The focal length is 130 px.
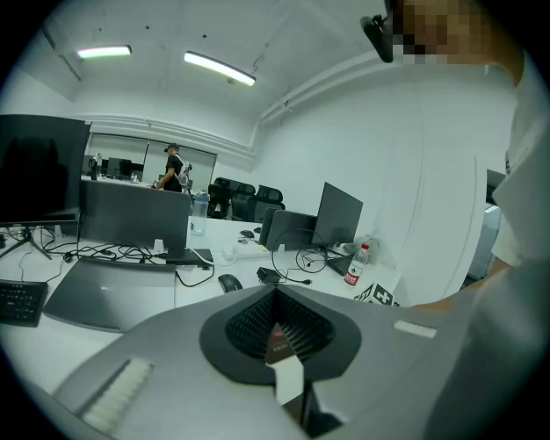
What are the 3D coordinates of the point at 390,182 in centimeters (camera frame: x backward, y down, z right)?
(-99.7, -35.8, 109.6)

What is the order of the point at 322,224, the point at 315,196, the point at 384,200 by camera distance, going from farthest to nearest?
the point at 315,196 → the point at 384,200 → the point at 322,224

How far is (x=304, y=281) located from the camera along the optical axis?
0.52m

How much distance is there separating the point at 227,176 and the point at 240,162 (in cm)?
50.8

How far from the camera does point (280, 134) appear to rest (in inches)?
104.75

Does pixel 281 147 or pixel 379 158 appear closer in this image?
pixel 379 158

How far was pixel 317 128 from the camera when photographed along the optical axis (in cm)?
181.5

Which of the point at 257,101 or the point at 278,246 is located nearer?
the point at 278,246

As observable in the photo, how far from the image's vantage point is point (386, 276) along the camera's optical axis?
0.72 metres

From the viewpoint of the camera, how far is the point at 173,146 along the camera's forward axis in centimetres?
170.6

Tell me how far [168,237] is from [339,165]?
178.4cm

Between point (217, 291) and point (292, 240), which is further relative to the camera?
point (292, 240)

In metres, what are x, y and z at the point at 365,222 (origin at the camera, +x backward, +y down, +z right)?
(-1.182, 0.027, 0.915)

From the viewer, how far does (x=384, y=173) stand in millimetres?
1047

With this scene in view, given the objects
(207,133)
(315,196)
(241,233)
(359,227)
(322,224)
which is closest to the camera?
(322,224)

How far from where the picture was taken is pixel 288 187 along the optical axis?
2.26 meters

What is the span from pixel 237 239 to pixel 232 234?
8.5 centimetres

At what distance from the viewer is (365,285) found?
57.3 cm

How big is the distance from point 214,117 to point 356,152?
122.16 inches

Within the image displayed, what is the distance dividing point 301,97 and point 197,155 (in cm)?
268.3

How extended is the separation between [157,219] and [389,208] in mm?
1621

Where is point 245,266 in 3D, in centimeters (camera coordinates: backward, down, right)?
(-54.8, 20.2, -12.7)

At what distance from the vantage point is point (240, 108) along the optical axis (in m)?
2.66
